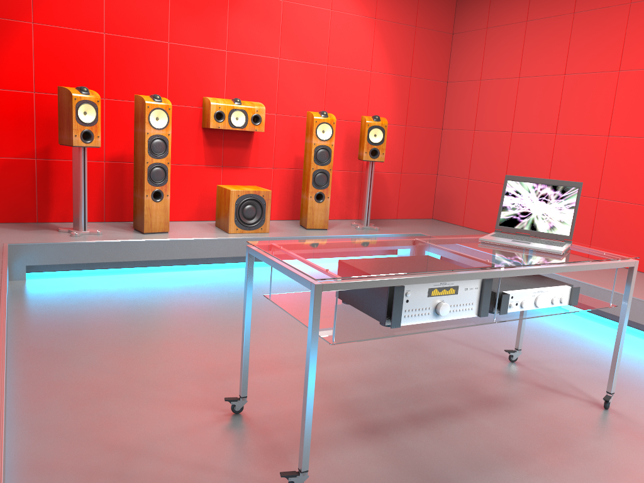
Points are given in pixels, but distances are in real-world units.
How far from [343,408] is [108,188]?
3.17 meters

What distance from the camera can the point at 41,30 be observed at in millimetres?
4163

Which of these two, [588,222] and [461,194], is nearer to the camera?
[588,222]

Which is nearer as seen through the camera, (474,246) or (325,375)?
(474,246)

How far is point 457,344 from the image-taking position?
3.13 m

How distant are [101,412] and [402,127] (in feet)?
14.8

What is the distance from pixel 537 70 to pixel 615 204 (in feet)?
4.71

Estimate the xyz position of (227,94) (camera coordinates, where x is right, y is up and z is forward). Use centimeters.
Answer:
(-83, 130, 493)

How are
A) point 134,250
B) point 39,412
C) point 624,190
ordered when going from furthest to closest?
point 624,190 > point 134,250 > point 39,412

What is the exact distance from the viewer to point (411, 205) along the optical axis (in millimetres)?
6155

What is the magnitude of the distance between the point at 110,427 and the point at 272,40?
12.8ft

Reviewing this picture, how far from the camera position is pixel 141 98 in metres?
4.14

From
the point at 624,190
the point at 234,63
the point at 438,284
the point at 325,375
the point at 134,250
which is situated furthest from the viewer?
the point at 234,63

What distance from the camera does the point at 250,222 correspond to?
4.61 meters

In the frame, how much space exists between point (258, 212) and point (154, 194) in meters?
0.84

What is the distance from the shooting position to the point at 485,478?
1886 millimetres

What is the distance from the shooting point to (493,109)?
5.49 meters

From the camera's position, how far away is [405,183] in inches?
238

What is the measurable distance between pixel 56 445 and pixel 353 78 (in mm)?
4438

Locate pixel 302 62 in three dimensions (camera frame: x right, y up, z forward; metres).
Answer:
(-0.18, 1.67, 5.20)

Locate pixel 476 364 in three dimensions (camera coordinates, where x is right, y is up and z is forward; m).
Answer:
(0.79, -0.63, 2.86)

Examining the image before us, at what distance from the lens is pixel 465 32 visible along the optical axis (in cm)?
580

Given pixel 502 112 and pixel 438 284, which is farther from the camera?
pixel 502 112
